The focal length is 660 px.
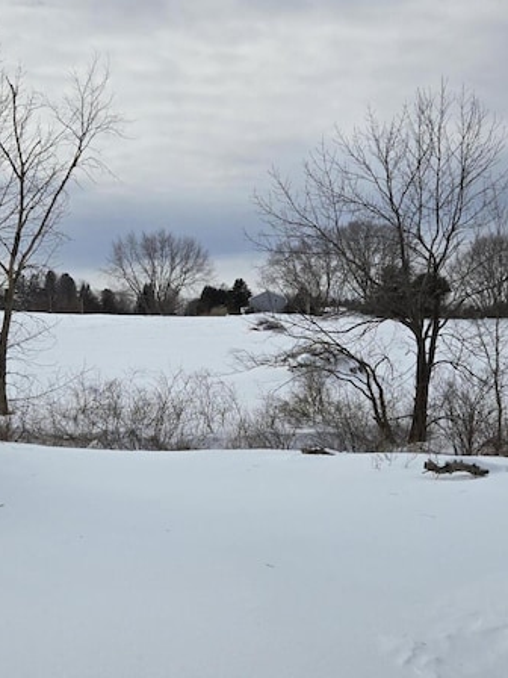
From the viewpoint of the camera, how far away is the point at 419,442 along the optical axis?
12.1m

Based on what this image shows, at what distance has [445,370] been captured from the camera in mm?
15159

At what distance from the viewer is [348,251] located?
496 inches

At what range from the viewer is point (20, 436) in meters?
11.3

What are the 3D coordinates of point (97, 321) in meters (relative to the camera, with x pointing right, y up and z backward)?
(-8.33, 0.88, -34.54)

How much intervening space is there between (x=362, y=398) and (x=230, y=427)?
311 centimetres

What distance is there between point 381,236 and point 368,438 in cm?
373

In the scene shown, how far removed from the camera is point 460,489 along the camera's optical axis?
16.9 ft

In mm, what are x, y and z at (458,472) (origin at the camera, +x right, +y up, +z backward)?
(1796, -1201, -5951)

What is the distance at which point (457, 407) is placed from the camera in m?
13.4

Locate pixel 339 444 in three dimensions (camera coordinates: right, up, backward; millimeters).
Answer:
(1607, -2033, -12651)

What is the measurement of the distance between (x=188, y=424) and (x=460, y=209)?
6.38 m

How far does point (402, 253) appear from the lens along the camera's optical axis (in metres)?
12.6

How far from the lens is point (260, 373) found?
795 inches

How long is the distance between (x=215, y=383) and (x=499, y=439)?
7.03m

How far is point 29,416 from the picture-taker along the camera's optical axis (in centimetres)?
1293

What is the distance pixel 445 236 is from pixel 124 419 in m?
6.93
